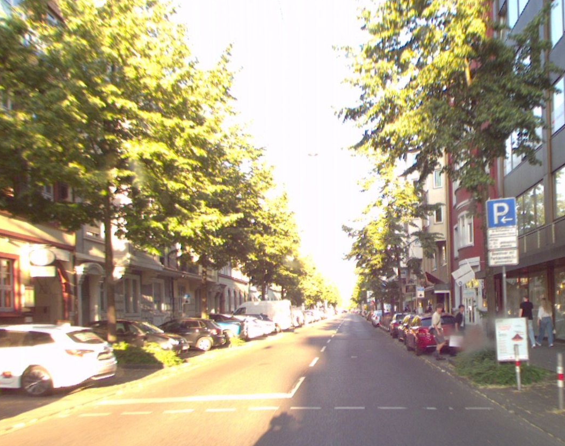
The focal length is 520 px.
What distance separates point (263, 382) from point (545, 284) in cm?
1319

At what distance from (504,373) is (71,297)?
19.7 metres

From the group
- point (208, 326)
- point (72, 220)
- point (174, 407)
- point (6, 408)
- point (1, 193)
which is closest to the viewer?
point (174, 407)

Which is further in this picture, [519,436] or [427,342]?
[427,342]

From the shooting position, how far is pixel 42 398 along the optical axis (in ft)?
34.6

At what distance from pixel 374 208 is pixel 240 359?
2141 cm

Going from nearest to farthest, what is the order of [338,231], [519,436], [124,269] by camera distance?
1. [519,436]
2. [124,269]
3. [338,231]

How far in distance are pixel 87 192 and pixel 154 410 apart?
7.96 m

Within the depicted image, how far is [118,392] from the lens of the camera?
37.0 feet

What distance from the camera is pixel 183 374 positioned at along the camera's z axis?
555 inches

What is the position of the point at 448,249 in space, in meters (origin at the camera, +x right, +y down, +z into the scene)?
(12.55, 1.96, 37.88)

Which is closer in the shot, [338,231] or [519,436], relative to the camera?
[519,436]

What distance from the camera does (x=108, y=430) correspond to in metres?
7.23

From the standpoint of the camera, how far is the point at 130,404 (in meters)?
9.38

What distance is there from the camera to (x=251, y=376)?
12706 millimetres

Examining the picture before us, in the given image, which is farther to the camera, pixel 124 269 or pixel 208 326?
pixel 124 269

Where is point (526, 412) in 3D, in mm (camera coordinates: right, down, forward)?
(3663, 2770, 7084)

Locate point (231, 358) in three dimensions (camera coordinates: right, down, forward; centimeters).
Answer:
(-179, 494, 1889)

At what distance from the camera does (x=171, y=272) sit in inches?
1344

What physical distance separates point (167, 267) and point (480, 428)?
31523 millimetres

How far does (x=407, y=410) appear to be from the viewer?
7.65 m

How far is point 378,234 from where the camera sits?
35.2 metres

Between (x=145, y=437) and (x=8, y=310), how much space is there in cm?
1577
